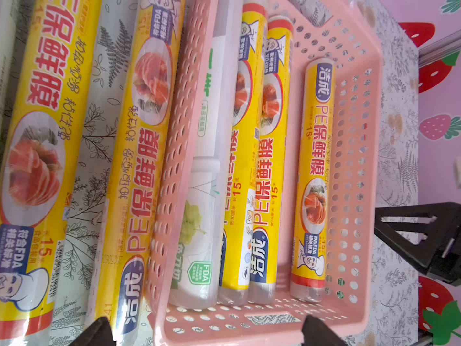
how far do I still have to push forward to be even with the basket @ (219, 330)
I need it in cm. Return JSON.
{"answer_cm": 4.1}
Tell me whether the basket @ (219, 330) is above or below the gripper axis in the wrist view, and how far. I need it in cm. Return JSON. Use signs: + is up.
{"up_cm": -6.6}
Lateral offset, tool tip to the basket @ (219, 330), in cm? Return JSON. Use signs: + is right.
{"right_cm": 0.6}
